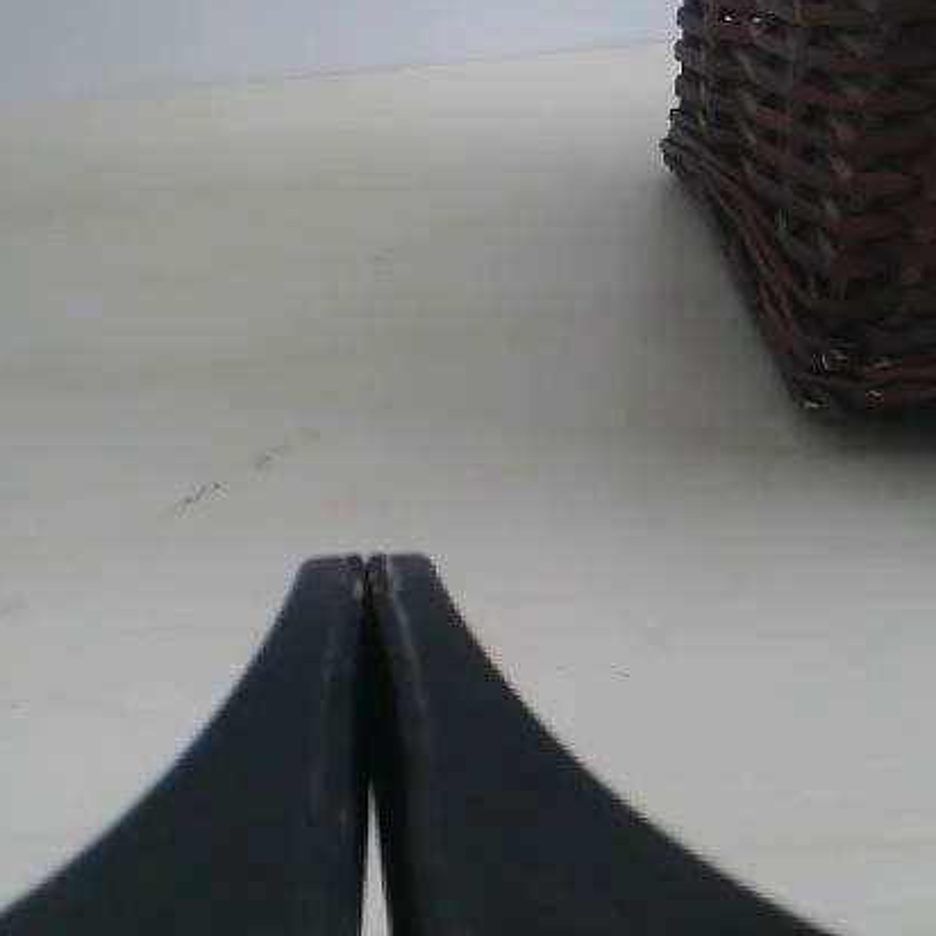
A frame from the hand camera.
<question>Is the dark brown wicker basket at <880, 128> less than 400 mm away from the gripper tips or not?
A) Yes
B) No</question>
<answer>A</answer>
